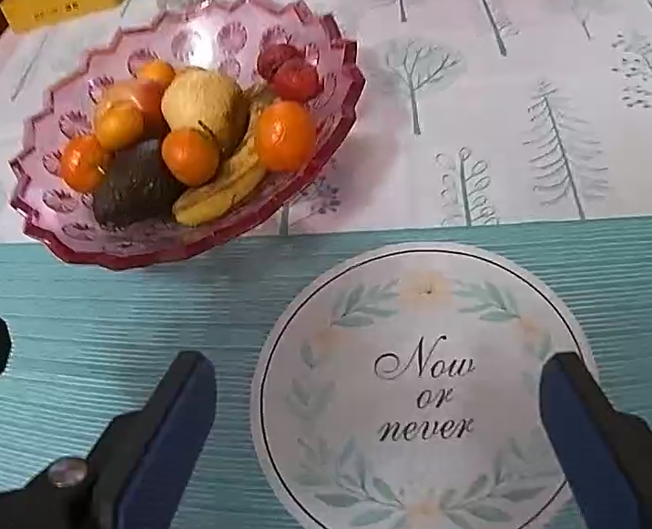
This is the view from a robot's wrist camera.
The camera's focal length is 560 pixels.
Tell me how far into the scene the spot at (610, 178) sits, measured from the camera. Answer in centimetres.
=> 36.8 cm from the camera.
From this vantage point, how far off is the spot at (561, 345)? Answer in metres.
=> Depth: 0.314 m.
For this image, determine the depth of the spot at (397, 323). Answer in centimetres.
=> Its depth is about 34.1 cm.
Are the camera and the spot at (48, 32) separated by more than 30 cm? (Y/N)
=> Y
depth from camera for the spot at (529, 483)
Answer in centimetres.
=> Close to 27.7 cm.
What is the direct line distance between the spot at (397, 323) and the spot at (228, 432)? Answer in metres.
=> About 0.124 m apart.
